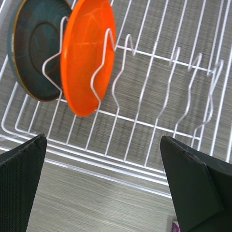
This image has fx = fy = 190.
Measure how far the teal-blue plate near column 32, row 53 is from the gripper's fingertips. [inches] 6.1 inches
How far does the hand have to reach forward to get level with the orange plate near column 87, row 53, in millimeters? 129 millimeters
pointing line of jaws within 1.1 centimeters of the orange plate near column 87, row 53 no
